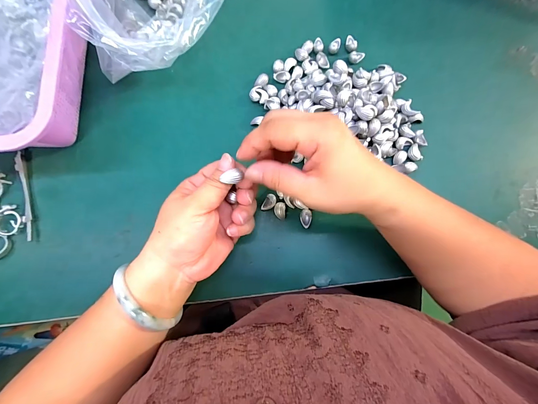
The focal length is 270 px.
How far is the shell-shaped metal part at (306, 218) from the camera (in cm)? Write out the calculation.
Endpoints: (305, 208), (305, 228)
Actual size ≈ 2.2 cm
Apparent size = 228 - 208 = 20 px
Distance from the camera = focal length × actual size / apparent size = 270 × 2.2 / 20 = 29.7 cm
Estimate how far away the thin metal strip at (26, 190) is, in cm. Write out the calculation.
Endpoints: (18, 150), (31, 241)
Actual size ≈ 10.1 cm
Apparent size = √((31 - 18)² + (241 - 150)²) = 92 px
Distance from the camera = focal length × actual size / apparent size = 270 × 10.1 / 92 = 29.6 cm
